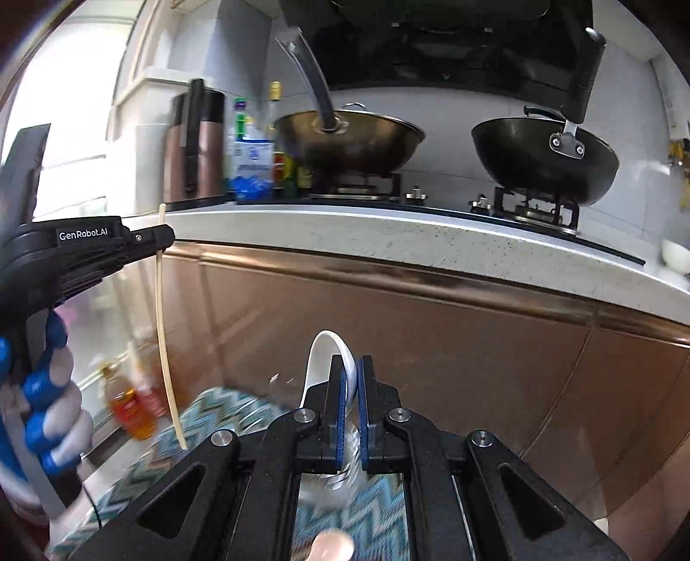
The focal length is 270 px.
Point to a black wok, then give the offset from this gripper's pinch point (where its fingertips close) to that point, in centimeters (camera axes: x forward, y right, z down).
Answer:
(544, 155), offset (16.1, 29.7, -25.1)

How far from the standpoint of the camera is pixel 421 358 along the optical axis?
304mm

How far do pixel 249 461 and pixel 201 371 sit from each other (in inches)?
22.24

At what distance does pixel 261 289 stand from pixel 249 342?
0.11 metres

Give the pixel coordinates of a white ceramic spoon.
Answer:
[326, 350]

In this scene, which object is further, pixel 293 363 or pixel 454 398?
pixel 293 363

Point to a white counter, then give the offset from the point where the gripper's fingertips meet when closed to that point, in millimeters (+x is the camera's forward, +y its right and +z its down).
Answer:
(388,237), offset (128, 36, -92)

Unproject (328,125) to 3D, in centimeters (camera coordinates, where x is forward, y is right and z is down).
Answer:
(36.9, -3.8, -27.2)

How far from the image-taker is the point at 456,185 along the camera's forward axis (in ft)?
2.31

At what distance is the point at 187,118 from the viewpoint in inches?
12.70

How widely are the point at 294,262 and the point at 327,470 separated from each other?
10.61 inches

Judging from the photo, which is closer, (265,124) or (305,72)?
(305,72)

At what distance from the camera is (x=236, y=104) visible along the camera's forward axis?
1.641 feet

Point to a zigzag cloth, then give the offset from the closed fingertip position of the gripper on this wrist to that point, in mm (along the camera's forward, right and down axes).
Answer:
(216, 414), offset (268, -244, 180)

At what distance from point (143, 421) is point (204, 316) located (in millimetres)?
738

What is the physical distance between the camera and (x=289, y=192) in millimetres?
717

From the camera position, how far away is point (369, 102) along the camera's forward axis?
68.8 cm

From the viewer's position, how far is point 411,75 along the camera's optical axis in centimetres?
57.0

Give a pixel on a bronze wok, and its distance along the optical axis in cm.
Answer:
(349,138), 40.8 cm

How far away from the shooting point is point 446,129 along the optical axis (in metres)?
0.65

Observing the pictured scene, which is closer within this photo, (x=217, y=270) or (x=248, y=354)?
(x=217, y=270)

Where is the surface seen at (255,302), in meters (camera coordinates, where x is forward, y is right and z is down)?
(0.365, -0.138, 0.012)
